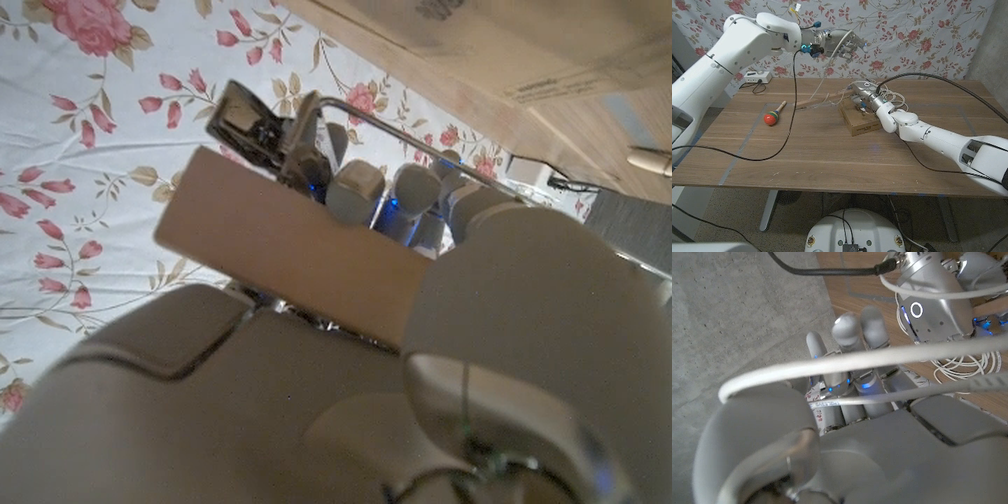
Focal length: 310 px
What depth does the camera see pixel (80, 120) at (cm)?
33.3 centimeters
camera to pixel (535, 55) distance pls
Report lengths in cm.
10.9 centimeters
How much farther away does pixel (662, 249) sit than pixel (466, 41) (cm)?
118.4 centimeters
